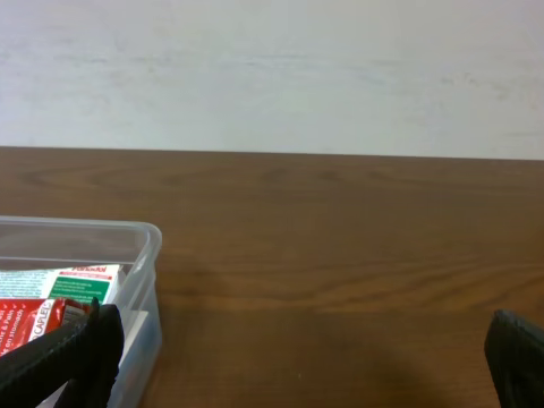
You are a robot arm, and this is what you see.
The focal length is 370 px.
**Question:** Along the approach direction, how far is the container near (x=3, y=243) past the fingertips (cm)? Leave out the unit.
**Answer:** 14.5

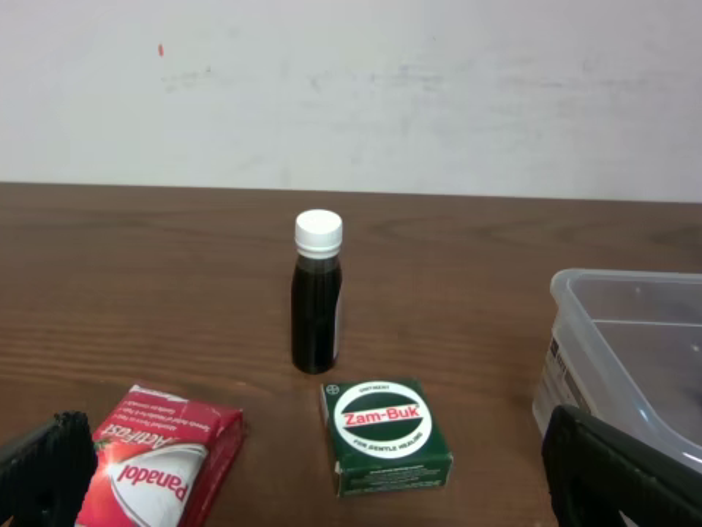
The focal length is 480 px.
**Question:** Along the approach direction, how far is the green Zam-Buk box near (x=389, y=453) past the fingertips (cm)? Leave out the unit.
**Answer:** 11.6

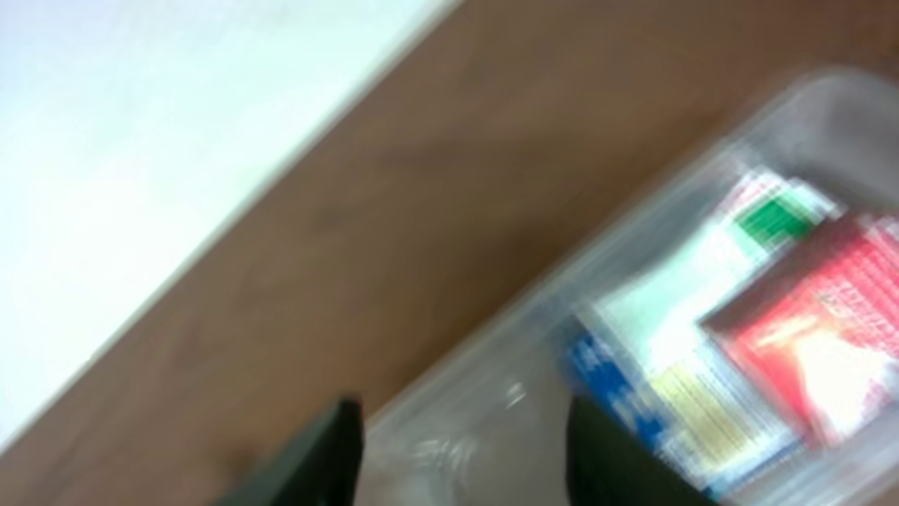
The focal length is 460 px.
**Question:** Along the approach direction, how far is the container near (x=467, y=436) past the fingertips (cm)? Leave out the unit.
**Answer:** 15.5

